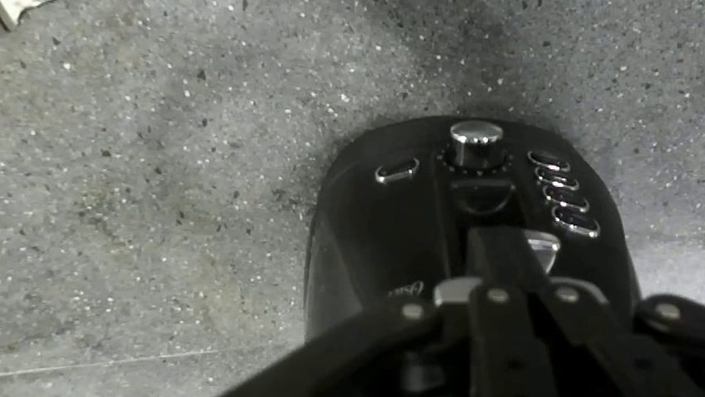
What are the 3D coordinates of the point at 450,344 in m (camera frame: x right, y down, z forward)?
(0.020, 0.029, 0.120)

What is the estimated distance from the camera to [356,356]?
4.14 inches

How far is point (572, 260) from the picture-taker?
0.23 m

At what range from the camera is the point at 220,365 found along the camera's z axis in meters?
0.41

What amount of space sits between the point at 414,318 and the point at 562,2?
23.5 centimetres

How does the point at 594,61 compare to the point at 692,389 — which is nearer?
the point at 692,389

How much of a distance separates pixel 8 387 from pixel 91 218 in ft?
0.53

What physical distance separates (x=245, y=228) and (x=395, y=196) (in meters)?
0.13

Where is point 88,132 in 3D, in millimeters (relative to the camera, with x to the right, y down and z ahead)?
(-139, -35, 330)

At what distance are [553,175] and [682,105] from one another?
0.11 metres

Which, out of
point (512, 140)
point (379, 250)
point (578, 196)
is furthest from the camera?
point (512, 140)

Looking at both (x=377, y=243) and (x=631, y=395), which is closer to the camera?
(x=631, y=395)

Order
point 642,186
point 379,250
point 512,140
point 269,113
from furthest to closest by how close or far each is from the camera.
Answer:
point 642,186 > point 269,113 > point 512,140 > point 379,250

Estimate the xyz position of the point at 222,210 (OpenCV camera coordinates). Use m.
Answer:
(-0.074, 0.007, 0.353)

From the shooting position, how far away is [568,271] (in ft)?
0.72

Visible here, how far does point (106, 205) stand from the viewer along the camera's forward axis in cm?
35.2

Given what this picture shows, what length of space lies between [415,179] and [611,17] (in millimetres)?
137

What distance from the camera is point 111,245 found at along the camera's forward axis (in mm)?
365

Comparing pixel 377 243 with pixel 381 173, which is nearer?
pixel 377 243

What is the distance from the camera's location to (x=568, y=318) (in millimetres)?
117

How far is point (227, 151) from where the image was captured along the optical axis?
0.34 metres

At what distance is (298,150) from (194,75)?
6.5 cm

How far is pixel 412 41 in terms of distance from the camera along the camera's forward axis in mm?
305
